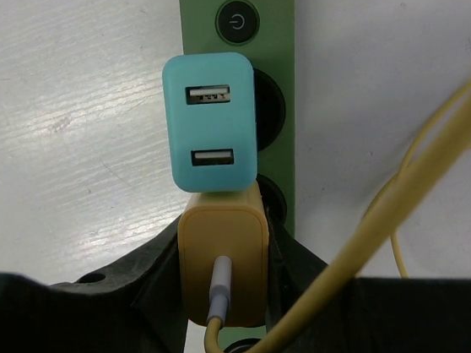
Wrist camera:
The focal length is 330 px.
1. Tell me the sideways offset of the green power strip at pixel x=243, y=13 relative to the end effector. Measure in cm.
0.6 centimetres to the right
2. Robot, is the teal USB charger under 20 centimetres from your finger tips? (yes/no)
yes
3. What's the remaining forward stroke to the green power strip at pixel x=243, y=13 (cm)?
4.5 centimetres
4. Could you estimate how far the yellow plug is from the fingertips of the gripper (cm)?
4.9 centimetres
